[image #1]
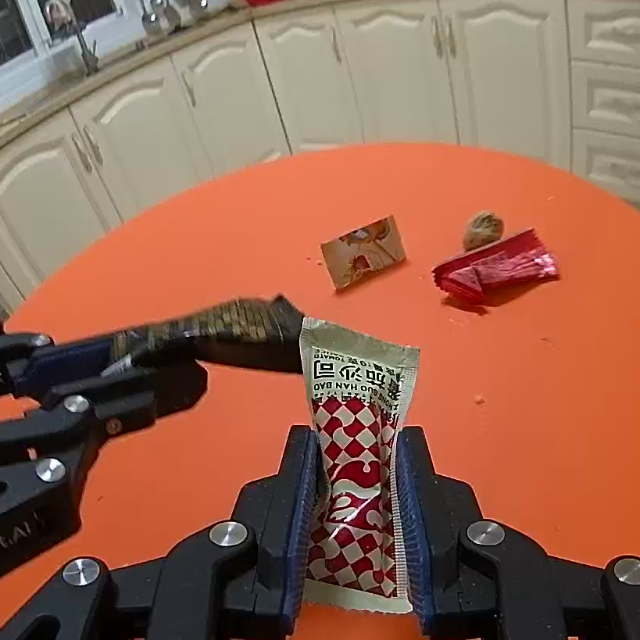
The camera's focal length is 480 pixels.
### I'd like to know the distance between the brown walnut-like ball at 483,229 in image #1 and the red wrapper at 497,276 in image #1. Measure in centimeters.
4 centimeters

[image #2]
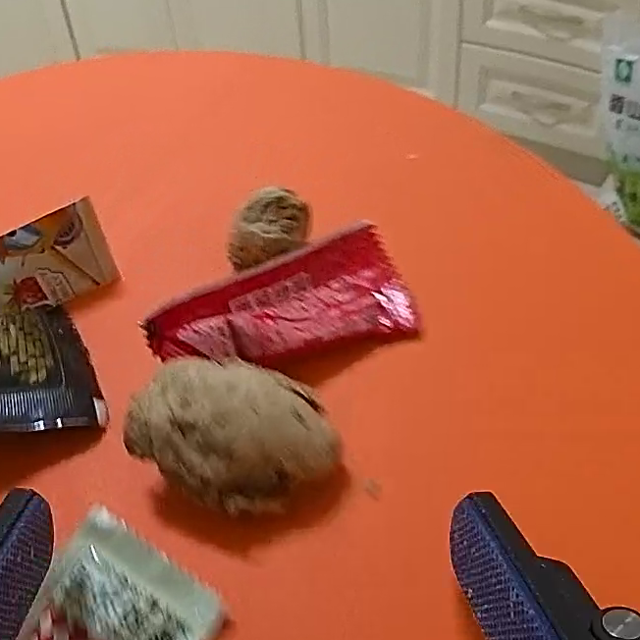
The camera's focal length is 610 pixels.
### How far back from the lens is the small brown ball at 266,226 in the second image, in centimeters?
18 centimeters

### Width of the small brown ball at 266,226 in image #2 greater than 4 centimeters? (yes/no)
no

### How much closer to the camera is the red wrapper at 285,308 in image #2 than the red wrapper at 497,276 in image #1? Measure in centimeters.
10 centimeters

